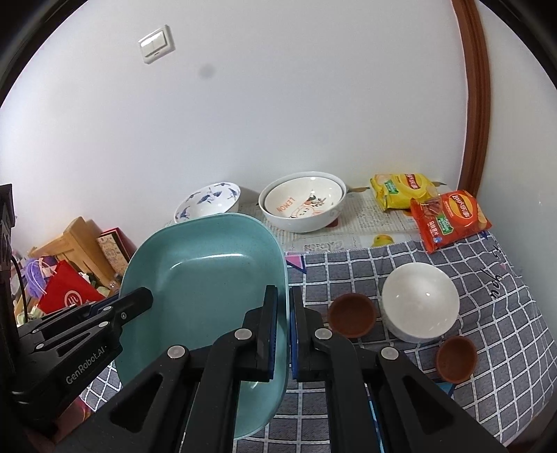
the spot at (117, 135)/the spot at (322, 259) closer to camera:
The spot at (322, 259)
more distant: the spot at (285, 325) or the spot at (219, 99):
The spot at (219, 99)
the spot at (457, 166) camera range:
47.8 cm
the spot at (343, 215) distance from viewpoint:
48.4 cm
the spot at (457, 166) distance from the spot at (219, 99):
71.1 cm
